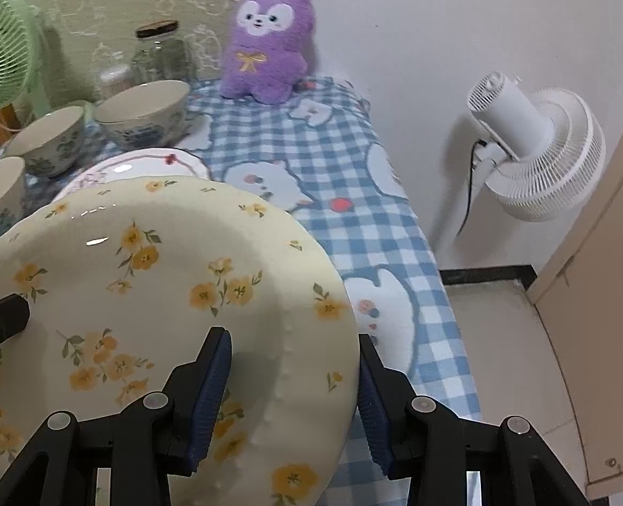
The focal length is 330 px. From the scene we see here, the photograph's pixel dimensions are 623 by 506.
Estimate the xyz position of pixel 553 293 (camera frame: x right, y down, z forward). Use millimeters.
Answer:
(923, 149, 1005)

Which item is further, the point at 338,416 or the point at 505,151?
the point at 505,151

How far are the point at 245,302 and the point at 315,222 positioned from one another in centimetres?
17.3

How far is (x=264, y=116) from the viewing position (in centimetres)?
43.0

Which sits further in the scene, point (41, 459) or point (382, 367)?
point (382, 367)

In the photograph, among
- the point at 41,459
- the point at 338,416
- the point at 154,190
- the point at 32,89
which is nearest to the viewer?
the point at 41,459

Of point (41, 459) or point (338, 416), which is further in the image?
point (338, 416)

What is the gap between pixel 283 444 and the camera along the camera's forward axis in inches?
3.29

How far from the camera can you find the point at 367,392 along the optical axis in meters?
0.09

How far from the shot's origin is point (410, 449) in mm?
67

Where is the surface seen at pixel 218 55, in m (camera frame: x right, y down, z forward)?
(-0.163, -0.361, 0.507)

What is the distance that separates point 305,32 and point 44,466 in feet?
1.77

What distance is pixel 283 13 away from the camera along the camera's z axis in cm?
39.5

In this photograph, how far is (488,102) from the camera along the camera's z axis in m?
0.45

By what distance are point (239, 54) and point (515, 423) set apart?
1.716 ft

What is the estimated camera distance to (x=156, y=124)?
31.8 centimetres

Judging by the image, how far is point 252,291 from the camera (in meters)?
0.13

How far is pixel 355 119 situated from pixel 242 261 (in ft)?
1.12

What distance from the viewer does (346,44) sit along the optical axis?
518 millimetres

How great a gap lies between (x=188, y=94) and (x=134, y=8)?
0.30 m

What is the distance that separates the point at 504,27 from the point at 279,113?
20.78 inches

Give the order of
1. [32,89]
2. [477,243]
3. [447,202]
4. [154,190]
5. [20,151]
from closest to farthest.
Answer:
[154,190] < [20,151] < [32,89] < [447,202] < [477,243]

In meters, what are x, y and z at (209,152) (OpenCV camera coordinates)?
(-0.123, -0.123, 0.375)
